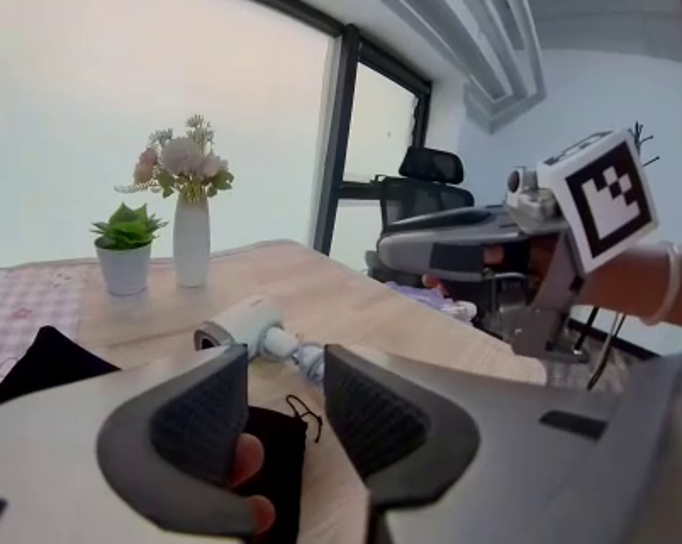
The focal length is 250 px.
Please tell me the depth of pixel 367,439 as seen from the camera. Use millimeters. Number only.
82
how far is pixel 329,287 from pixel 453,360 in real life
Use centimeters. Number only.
30.0
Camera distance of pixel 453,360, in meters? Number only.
0.438
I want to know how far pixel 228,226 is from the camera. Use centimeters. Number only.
107.6
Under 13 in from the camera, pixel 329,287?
No.
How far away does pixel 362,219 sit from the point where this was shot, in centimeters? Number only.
168.8
